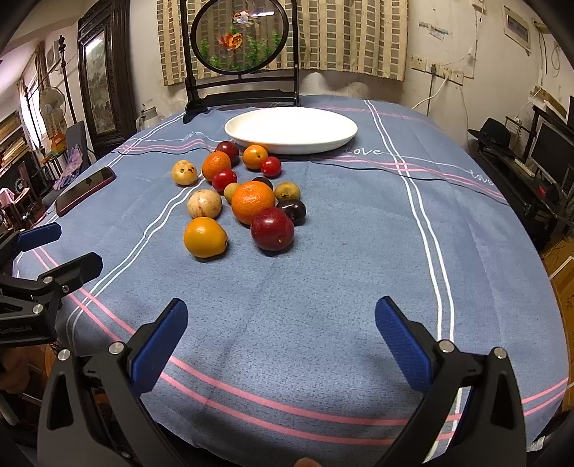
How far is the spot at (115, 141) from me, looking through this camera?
I'd estimate 1265 mm.

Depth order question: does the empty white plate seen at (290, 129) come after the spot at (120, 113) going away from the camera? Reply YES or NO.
NO

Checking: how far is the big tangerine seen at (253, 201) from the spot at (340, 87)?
Around 1195 mm, point to point.

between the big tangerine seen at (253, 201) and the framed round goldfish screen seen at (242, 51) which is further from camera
That's the framed round goldfish screen.

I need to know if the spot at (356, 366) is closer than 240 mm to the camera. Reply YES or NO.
YES

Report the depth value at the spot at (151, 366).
About 61 mm from the camera.

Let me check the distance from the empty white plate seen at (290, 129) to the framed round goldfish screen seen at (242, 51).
They're about 346 mm apart.

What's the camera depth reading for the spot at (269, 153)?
I'd estimate 356 mm.

